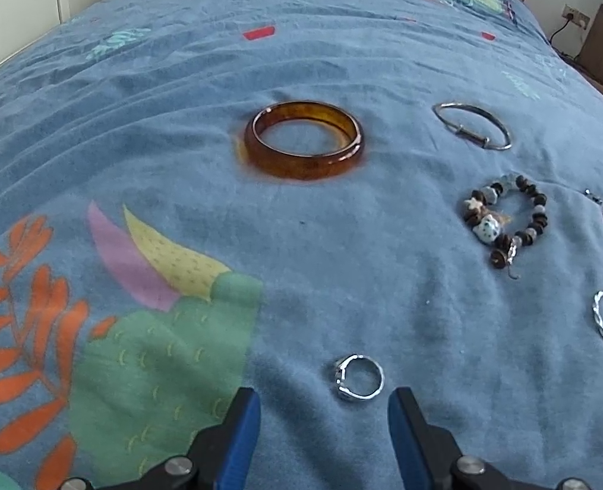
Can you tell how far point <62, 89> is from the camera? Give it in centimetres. The depth is 27.9 centimetres.
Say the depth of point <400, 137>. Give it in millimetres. It's 238 millimetres away.
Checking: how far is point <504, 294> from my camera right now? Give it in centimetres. 16.5 centimetres.
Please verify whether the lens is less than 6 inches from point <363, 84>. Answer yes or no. no
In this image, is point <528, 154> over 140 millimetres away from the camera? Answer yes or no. yes
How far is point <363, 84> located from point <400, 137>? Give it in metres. It's about 0.081 metres.
